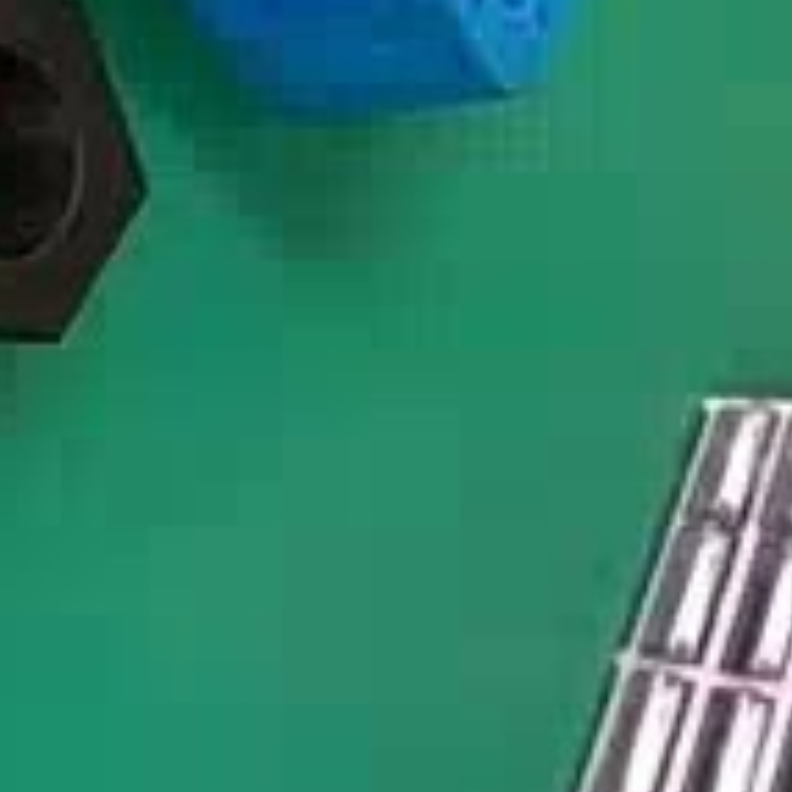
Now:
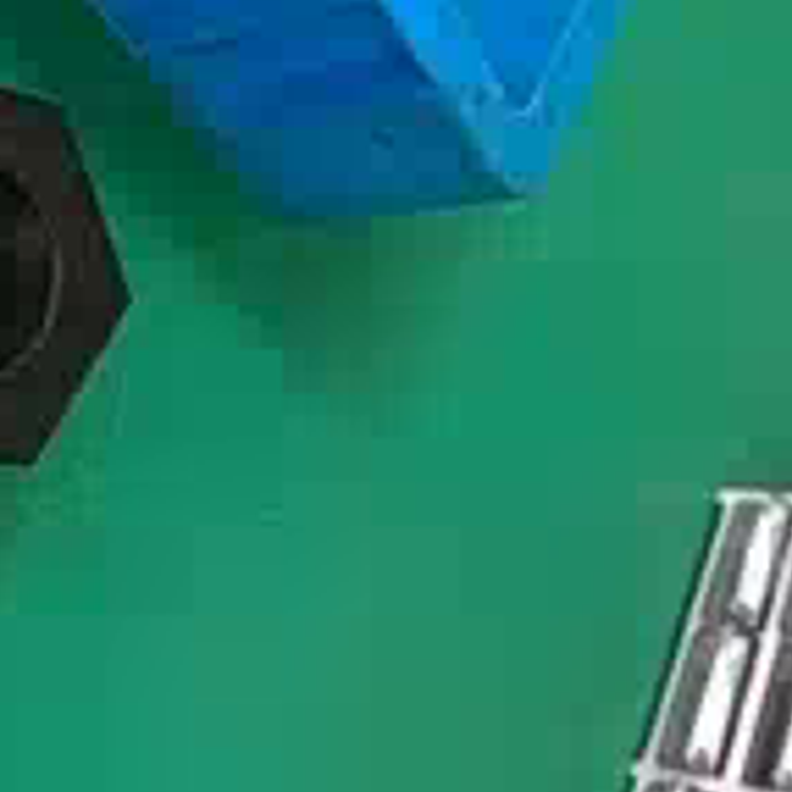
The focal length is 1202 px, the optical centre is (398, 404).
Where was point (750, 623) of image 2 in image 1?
[731, 521]
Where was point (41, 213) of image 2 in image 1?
[62, 102]
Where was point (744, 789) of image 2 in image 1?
[722, 675]
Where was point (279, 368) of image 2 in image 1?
[284, 264]
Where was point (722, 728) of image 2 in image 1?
[702, 619]
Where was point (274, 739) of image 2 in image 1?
[279, 614]
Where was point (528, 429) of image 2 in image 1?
[520, 331]
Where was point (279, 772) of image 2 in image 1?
[284, 645]
